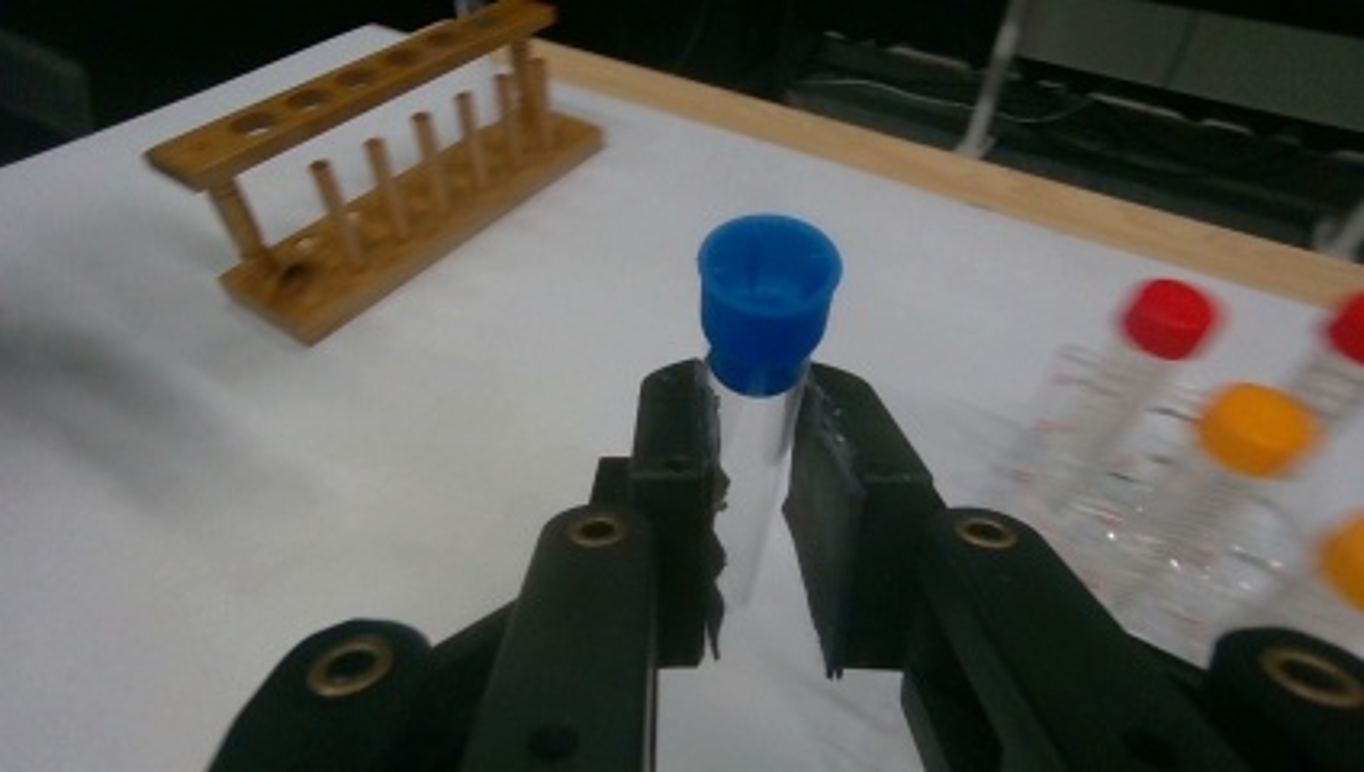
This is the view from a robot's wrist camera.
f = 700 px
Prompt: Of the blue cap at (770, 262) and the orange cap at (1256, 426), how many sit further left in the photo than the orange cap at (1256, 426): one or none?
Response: one

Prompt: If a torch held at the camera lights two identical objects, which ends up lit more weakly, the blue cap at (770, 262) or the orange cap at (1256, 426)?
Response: the orange cap

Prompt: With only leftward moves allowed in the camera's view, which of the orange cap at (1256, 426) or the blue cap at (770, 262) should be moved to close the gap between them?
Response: the orange cap

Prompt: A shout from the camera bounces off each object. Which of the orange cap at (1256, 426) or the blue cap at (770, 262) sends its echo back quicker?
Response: the blue cap

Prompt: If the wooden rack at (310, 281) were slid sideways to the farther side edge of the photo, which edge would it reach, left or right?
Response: right

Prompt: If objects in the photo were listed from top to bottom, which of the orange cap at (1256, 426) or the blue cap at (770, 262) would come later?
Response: the orange cap

